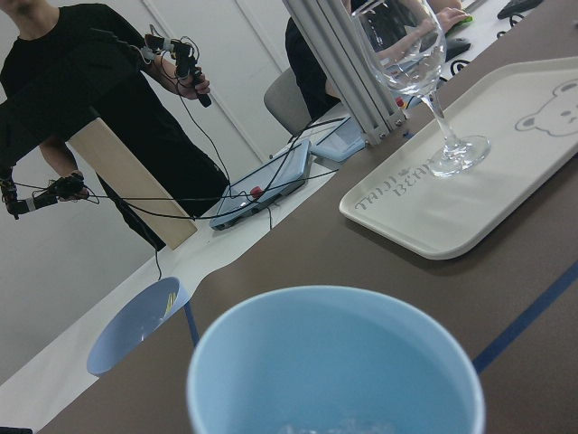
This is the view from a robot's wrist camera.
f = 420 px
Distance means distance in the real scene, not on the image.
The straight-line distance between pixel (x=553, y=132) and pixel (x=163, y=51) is nine hundred eighty-four millimetres.
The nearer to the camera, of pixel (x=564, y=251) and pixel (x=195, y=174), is pixel (x=564, y=251).
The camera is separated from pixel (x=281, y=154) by one thousand one hundred forty-nine millimetres.
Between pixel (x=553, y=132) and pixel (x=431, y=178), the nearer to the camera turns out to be pixel (x=553, y=132).
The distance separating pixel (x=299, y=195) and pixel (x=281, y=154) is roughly two hundred forty-eight millimetres.
